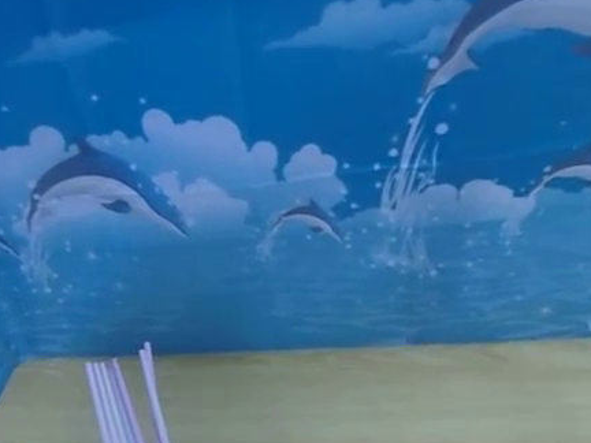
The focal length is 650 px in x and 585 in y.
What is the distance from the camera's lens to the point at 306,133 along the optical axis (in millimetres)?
566

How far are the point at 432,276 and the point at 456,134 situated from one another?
168mm

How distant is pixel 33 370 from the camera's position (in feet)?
2.213

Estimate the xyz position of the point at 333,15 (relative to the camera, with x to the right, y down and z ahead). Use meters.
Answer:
(0.022, -0.159, 0.510)

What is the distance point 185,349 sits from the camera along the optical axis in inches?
28.85

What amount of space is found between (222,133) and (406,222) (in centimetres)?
19.2

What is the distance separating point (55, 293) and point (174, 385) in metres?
0.173

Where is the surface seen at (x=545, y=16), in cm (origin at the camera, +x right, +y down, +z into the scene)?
(16.7, -15.3, 53.0)

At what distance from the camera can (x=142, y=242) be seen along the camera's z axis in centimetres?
63.6

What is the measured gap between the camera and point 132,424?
422mm

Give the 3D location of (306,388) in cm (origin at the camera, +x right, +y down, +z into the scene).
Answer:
(1.3, 19.4, 68.2)

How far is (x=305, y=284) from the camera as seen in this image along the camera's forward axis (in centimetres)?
67.4

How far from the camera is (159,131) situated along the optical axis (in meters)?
0.559

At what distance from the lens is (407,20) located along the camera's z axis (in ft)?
1.701

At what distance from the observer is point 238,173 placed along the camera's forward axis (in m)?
0.580
